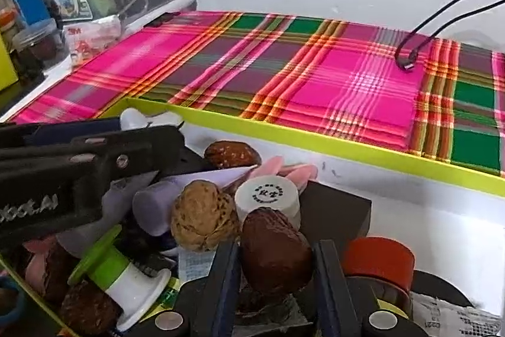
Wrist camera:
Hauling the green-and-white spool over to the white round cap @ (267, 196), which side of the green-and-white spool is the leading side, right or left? right
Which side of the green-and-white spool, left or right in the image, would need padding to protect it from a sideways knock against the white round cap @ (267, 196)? right
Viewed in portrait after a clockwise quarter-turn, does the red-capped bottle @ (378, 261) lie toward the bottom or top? bottom
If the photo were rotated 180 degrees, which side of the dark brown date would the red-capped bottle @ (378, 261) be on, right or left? left
